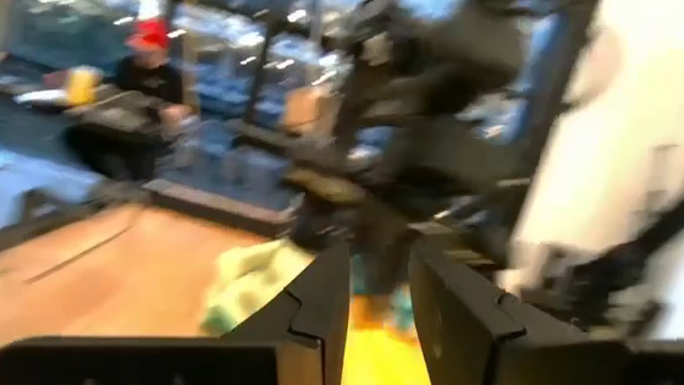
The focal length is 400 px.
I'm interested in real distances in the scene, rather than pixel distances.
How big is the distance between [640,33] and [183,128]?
107.50 inches

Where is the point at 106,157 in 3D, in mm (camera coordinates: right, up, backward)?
(-1367, 206, -2270)

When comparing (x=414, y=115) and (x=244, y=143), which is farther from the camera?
(x=244, y=143)

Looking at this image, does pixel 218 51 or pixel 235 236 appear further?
pixel 218 51

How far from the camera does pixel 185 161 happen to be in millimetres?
3043

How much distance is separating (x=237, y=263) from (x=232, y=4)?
295.9cm

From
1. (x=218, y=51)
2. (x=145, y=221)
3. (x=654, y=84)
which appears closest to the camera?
(x=145, y=221)

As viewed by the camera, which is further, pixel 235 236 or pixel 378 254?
pixel 235 236

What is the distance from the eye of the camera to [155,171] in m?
2.25

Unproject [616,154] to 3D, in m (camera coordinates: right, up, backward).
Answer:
(1.818, 0.251, -2.618)

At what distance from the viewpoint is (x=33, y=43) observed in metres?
3.14

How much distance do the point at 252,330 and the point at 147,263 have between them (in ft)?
1.84

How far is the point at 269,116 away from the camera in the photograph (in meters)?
1.49

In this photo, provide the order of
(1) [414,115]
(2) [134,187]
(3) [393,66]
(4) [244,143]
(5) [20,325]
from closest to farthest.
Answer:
(1) [414,115] → (3) [393,66] → (5) [20,325] → (2) [134,187] → (4) [244,143]

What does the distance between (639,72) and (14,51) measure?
14.836 ft

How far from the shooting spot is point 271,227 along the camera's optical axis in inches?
31.87

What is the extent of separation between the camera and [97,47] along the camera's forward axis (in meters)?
3.14

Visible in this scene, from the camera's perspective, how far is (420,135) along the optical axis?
0.939 feet

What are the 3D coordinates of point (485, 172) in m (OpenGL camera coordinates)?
(0.092, 0.012, -0.254)

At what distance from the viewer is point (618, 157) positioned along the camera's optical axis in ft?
8.56

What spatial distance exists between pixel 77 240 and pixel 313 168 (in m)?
0.46

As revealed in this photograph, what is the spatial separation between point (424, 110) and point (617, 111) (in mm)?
2826

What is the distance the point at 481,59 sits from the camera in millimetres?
250
